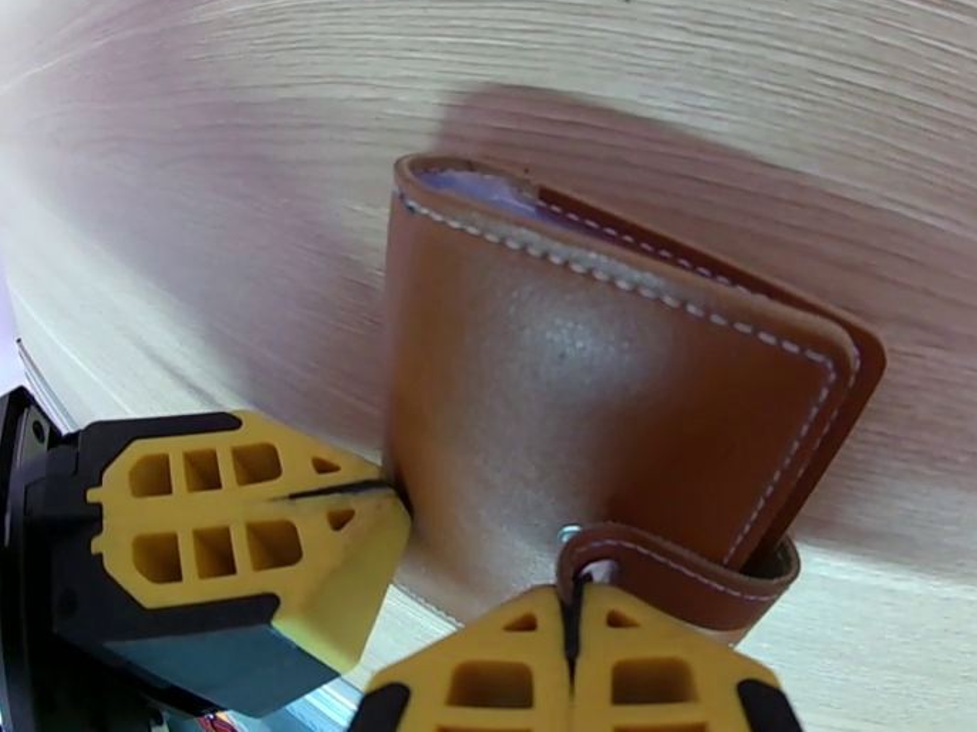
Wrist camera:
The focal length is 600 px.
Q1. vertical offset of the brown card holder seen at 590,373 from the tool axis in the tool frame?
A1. 1.6 in up

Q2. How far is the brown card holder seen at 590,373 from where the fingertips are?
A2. 1.6 in

